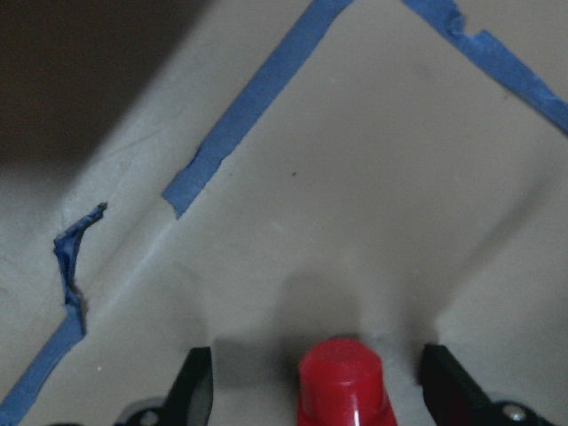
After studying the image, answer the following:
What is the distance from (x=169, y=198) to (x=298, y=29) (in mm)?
70

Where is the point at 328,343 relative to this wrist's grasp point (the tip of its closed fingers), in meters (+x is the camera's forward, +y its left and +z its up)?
(-0.023, -0.002, 0.015)

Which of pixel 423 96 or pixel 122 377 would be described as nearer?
pixel 423 96

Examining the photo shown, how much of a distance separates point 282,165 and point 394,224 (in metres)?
0.04

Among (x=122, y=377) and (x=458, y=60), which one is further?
(x=122, y=377)

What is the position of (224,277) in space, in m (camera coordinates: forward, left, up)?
(0.144, 0.021, -0.022)

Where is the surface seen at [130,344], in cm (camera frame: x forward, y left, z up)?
(15.0, 5.6, -4.8)

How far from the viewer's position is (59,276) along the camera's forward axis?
148 millimetres

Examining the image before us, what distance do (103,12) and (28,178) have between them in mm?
62

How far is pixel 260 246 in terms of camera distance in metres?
0.14

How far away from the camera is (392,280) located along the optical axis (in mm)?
141

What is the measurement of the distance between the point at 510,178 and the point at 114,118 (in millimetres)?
132

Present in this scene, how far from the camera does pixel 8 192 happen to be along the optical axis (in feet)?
0.47

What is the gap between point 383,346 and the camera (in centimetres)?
14.5

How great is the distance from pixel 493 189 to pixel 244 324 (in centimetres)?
9.6

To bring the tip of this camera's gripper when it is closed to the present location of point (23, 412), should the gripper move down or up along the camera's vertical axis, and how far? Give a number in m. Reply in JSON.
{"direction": "down", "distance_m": 0.018}

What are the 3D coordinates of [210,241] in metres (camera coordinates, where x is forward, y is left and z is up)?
(0.143, 0.026, -0.009)

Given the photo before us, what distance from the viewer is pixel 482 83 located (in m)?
0.13

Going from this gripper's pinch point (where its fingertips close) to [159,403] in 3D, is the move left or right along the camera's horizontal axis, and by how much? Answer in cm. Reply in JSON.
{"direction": "left", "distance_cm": 5.9}

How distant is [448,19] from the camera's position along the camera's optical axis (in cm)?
12.7

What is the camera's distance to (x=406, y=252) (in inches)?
5.47

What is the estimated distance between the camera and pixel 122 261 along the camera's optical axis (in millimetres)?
145

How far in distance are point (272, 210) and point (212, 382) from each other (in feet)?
0.22

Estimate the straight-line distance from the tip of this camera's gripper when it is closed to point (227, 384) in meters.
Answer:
0.04
